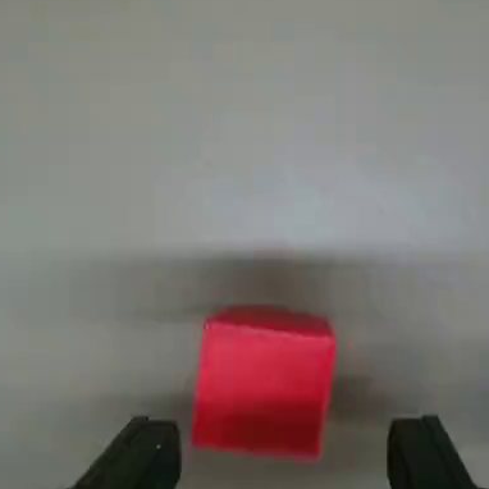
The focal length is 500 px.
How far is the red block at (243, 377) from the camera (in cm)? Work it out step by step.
Physical size ≈ 4.9 cm
Edge pixels: (197, 372), (330, 389)
Size in pixels = √((330 − 197)² + (389 − 372)²) = 134 px
Distance = focal length × physical size / size in pixels = 500 × 4.9 / 134 = 18.3 cm
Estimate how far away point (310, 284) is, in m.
0.229
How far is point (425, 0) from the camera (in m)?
0.226
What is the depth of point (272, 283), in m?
0.229
